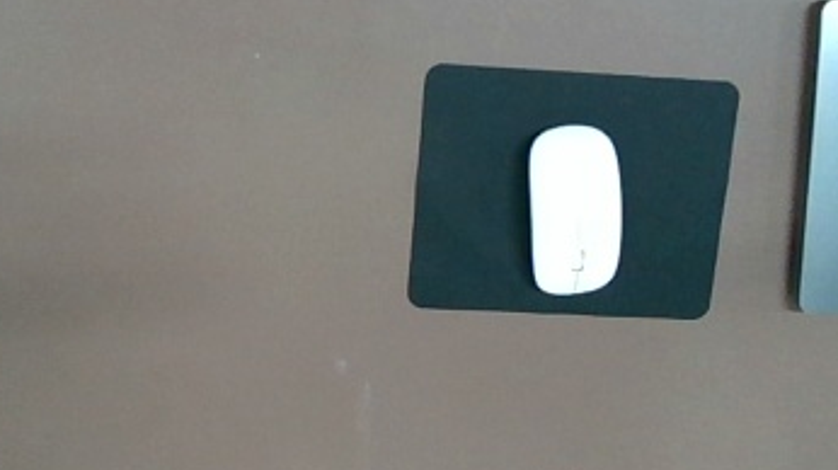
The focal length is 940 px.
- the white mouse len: 4.3 in.
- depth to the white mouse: 23.4 in.
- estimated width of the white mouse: 2.3 in.
